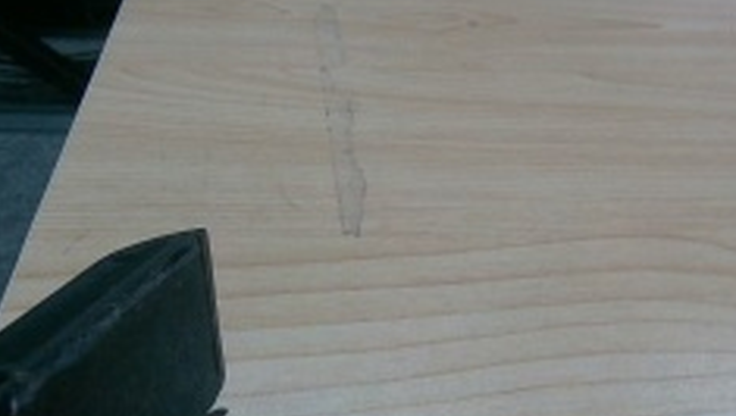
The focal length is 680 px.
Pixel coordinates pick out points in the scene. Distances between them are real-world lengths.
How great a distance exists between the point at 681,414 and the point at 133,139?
0.580 ft

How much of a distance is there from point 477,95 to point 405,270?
0.10m

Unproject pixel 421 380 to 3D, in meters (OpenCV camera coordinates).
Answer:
(0.012, 0.039, 0.152)

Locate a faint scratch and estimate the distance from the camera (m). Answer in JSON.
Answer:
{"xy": [342, 129], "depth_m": 0.232}

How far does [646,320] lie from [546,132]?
0.09m

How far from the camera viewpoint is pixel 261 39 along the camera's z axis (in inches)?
11.17

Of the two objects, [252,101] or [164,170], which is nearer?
[164,170]

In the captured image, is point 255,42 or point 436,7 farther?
point 436,7

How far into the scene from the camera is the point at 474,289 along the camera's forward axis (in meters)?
0.17

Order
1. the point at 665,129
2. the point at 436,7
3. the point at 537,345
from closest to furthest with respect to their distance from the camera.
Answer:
1. the point at 537,345
2. the point at 665,129
3. the point at 436,7

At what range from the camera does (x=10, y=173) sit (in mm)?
1125

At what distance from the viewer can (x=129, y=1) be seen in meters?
0.30

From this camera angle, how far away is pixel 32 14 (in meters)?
1.31

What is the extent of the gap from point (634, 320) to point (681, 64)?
0.17 metres

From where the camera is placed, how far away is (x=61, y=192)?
20.4 cm

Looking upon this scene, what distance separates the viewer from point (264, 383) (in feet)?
0.50

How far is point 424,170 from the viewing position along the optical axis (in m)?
0.21

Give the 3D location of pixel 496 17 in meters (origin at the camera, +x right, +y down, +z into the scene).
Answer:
(0.060, -0.088, 0.313)
